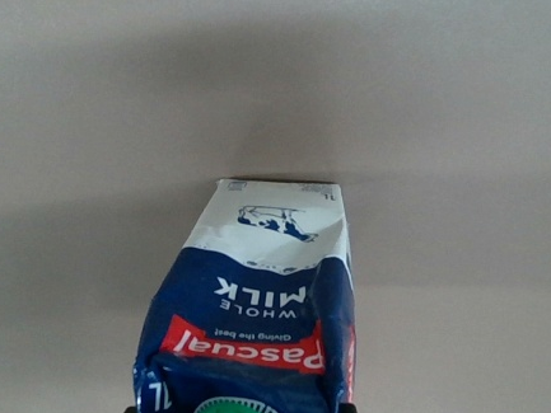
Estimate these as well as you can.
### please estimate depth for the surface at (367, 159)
30.3 centimeters

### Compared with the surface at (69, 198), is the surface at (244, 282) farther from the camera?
No

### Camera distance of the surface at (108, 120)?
30.6 centimeters

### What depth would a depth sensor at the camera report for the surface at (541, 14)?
26.7 centimeters

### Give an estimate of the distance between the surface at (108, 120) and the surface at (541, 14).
25.0 centimeters

